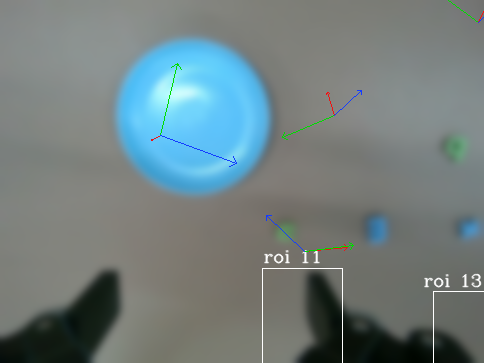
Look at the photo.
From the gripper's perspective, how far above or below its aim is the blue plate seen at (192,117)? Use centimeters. A correction of 10.9 cm up.
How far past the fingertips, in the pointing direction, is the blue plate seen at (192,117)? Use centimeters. 27.9 cm in the pointing direction.
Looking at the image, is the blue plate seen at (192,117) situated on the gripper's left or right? Looks like left.
